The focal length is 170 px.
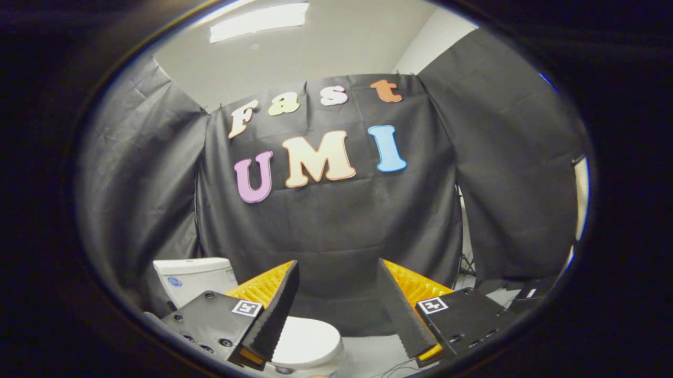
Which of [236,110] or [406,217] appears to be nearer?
[406,217]

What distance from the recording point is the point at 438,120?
832 mm

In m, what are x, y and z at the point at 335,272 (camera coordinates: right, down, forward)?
(-0.020, 0.438, 0.786)

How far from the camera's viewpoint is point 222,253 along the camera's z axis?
2.665 ft

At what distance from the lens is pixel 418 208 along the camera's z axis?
2.567 ft

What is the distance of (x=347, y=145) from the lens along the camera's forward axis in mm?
859

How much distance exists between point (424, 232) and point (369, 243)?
0.929ft

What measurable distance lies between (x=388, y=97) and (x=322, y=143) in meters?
0.535

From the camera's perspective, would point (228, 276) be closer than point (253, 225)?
Yes

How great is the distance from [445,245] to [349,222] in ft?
1.726

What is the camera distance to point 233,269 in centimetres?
79.4

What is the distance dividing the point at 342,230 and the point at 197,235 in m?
0.890

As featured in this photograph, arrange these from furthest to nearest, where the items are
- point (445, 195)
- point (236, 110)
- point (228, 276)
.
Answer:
1. point (236, 110)
2. point (445, 195)
3. point (228, 276)

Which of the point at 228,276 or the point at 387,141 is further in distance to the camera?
the point at 387,141

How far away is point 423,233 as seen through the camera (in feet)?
2.521

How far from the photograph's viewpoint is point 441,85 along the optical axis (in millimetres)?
699

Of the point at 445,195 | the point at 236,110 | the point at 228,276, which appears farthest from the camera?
the point at 236,110

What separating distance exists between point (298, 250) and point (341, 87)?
1136 mm

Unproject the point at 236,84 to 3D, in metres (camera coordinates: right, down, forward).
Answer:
(-0.935, -1.161, 1.021)

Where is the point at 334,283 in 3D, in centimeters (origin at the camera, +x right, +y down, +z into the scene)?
(-2.9, 51.6, 77.7)

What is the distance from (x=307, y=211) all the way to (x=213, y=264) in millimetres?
532

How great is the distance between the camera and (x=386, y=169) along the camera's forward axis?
2.665ft

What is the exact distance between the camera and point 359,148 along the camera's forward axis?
0.851 metres
